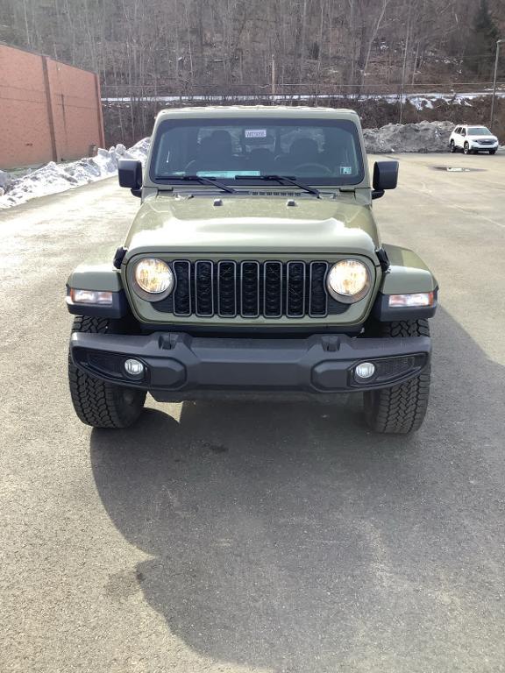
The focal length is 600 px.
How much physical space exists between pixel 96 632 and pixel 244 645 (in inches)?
21.9

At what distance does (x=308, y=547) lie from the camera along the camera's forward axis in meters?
2.76

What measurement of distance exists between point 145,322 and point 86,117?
3431cm

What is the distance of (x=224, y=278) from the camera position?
3121 millimetres

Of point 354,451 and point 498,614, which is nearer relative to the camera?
point 498,614

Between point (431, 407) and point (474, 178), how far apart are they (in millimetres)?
21004

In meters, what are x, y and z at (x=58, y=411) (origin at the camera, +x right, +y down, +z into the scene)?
(-1.33, 0.51, 4.14)

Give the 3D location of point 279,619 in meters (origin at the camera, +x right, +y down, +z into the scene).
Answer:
(0.10, 1.10, 2.34)

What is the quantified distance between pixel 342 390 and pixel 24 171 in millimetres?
24386

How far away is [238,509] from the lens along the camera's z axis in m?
3.05

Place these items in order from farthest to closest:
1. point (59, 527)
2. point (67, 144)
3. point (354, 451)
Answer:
point (67, 144), point (354, 451), point (59, 527)

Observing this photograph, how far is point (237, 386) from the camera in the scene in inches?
121

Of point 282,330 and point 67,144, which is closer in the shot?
point 282,330

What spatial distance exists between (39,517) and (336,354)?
1678 millimetres

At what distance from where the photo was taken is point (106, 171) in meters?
25.5

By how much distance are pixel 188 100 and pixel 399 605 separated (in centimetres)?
6823

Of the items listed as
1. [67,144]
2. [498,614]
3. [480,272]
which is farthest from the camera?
[67,144]

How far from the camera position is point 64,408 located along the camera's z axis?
418cm

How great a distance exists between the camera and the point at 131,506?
3.08 meters

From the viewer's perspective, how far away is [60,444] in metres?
3.69

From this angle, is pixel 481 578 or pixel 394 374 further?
pixel 394 374

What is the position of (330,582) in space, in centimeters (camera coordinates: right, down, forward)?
(33, 103, 254)

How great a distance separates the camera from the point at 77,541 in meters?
2.80
